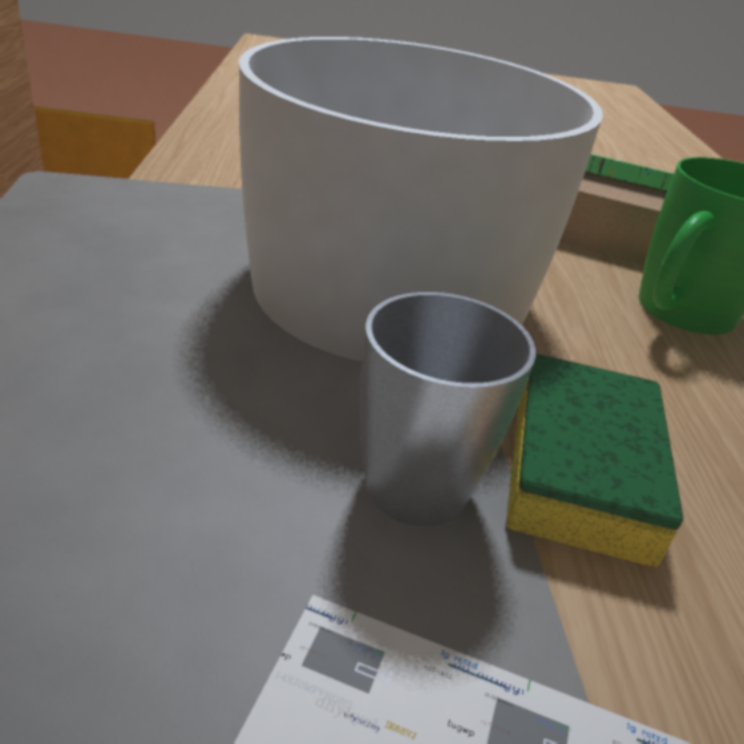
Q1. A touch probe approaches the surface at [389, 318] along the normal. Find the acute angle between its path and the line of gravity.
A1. Around 89°

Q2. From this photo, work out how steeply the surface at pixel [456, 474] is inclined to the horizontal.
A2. Around 82°

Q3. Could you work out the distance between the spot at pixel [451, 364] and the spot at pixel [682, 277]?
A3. Around 205 millimetres

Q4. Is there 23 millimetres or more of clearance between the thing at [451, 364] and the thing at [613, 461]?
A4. No

